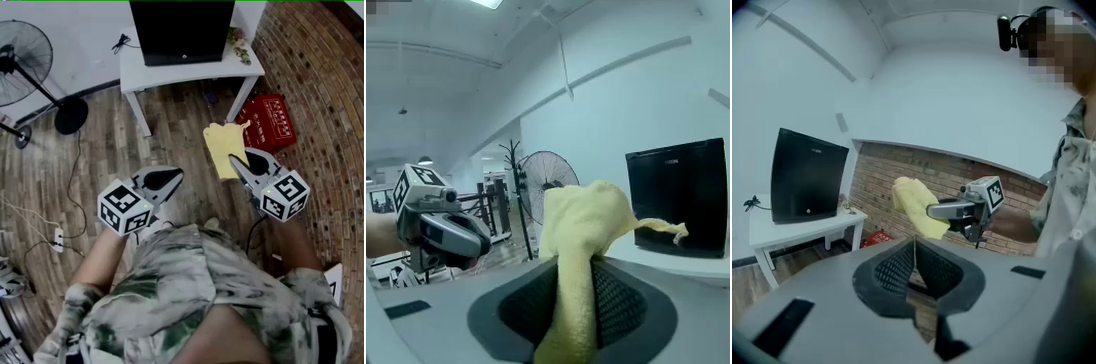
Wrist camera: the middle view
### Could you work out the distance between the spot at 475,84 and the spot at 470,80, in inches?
around 8 inches

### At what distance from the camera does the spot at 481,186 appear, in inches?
around 154 inches

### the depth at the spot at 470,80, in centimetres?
around 306 centimetres

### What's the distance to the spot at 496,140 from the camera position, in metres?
around 3.34 metres

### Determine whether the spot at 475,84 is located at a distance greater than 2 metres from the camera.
yes

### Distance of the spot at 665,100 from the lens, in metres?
around 0.92 metres

